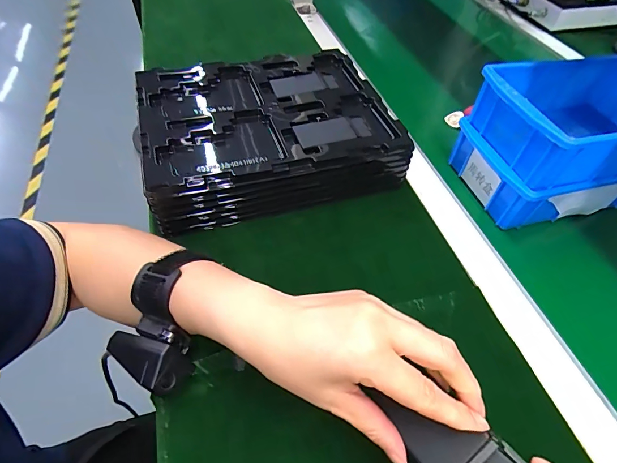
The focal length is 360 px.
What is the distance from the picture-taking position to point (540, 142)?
1.083 ft

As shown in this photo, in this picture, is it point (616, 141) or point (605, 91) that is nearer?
point (616, 141)

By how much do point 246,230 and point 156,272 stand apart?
127 mm

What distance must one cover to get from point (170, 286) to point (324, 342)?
0.124m

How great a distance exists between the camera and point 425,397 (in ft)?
0.608

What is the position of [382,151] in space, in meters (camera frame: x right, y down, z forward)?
(0.078, -0.084, 0.375)

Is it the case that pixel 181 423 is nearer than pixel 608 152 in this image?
Yes

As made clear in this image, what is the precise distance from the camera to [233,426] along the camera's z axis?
0.853 feet

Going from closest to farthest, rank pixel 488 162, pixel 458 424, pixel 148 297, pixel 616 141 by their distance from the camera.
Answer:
pixel 458 424, pixel 148 297, pixel 616 141, pixel 488 162

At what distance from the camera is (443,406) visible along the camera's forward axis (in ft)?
0.620

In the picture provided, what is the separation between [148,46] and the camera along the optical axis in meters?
0.690

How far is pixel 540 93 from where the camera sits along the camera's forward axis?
42.3 cm

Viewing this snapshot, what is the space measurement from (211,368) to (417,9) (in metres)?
0.995

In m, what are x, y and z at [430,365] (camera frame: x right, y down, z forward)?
(0.067, 0.073, 0.195)

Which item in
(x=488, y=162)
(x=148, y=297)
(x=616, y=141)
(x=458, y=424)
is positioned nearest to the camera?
(x=458, y=424)

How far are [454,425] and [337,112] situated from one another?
324 mm

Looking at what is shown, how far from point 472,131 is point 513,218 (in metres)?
0.109

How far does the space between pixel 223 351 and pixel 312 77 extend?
337mm

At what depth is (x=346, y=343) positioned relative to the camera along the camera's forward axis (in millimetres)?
189

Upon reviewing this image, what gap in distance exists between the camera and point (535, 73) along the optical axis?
397mm

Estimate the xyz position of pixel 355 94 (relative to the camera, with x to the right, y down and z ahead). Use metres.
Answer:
(0.057, -0.167, 0.434)

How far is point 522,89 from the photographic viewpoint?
16.21 inches
